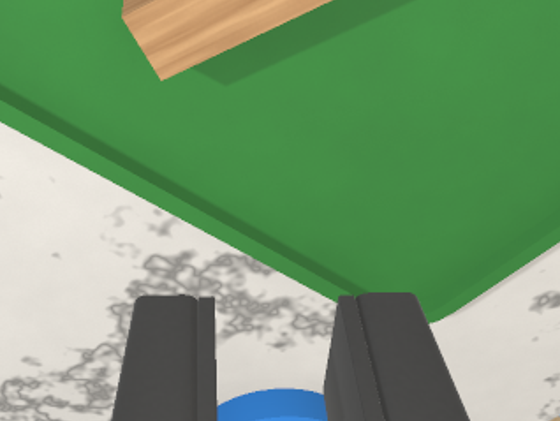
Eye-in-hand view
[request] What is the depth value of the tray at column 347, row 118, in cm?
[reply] 25.0 centimetres
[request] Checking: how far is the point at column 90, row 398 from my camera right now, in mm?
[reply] 351 millimetres
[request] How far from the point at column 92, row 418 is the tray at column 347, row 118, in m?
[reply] 0.225 metres
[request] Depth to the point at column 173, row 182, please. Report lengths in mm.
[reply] 258 millimetres
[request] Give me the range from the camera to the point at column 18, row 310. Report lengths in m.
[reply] 0.299 metres
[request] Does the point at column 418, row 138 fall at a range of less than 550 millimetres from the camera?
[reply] yes
